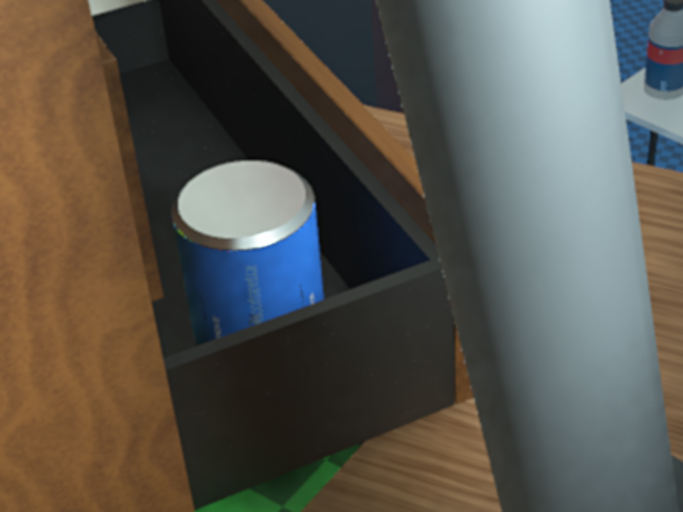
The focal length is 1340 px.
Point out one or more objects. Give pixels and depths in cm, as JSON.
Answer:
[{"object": "can", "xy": [246, 246], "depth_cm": 66.9}]

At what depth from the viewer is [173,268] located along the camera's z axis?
2.717ft

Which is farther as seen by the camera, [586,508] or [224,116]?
[224,116]

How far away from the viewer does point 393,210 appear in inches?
27.57

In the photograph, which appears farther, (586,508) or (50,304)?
(50,304)

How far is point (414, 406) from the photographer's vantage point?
2.336 ft

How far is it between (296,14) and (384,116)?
1.093 metres

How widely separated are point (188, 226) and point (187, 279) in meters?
0.037

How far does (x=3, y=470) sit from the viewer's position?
0.570m

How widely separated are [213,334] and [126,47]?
1.181 feet

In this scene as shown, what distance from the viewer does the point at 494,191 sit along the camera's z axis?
373 mm

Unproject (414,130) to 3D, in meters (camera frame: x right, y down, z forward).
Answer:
(0.021, -0.035, 0.382)

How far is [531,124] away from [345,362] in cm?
32.6

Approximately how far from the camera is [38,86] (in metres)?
0.477

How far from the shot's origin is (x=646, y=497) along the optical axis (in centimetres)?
44.7

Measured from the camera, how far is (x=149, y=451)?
1.978 ft

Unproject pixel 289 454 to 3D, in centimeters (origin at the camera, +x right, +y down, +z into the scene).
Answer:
(-2.7, 10.2, 68.9)
